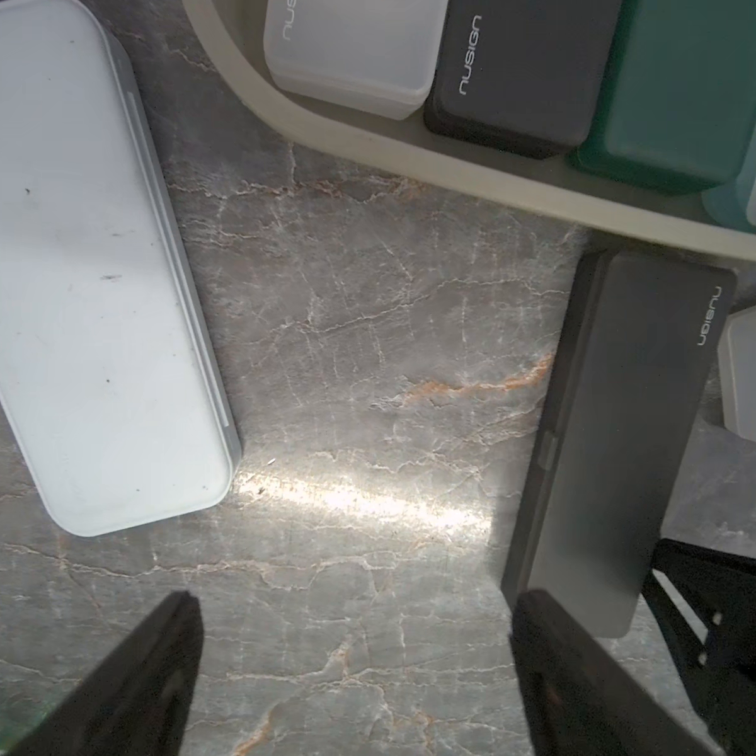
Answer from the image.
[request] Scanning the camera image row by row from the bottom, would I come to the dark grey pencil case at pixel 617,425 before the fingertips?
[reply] No.
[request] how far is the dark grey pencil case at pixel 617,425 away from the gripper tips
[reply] 18.5 cm.
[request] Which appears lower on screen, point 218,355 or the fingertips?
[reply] The fingertips.
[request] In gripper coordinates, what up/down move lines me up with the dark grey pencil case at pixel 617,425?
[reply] Down 3.3 cm.
